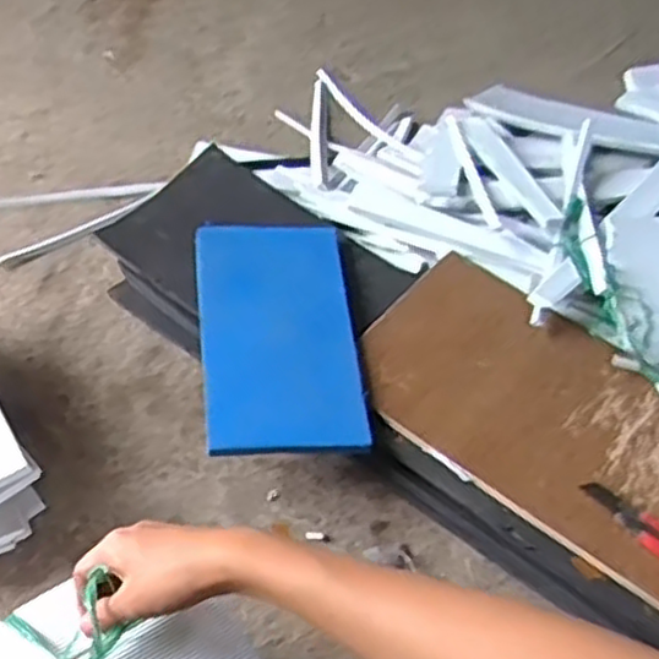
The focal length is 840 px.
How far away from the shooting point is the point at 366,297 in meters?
0.930

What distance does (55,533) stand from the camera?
0.753 metres

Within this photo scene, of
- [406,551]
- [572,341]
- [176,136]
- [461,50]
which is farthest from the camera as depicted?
[461,50]

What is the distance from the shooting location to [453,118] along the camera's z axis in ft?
3.794

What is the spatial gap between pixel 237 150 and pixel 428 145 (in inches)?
9.20

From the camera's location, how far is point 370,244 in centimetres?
100.1

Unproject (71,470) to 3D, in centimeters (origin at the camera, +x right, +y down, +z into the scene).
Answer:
(-26.7, 14.5, 83.1)

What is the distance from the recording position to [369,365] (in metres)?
0.861

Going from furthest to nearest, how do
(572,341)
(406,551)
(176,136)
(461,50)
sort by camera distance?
(461,50) → (176,136) → (572,341) → (406,551)

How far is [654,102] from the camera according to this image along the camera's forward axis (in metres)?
1.305

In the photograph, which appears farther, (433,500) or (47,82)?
(47,82)

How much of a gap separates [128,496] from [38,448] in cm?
11.4

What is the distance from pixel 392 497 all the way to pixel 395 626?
1.567 ft

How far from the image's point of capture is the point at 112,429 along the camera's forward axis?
862mm

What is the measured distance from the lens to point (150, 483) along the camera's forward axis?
82.3 cm

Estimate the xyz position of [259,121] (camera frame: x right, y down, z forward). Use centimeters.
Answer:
(-10.1, -27.0, 118.9)

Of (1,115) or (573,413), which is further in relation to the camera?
(1,115)

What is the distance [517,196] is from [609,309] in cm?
16.8

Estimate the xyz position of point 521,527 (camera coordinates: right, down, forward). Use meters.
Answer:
(0.170, 0.181, 0.777)

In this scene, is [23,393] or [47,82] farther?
[47,82]

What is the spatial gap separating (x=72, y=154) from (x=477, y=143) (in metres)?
0.502

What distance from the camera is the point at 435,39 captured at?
1.424 m

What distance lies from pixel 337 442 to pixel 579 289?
313 mm
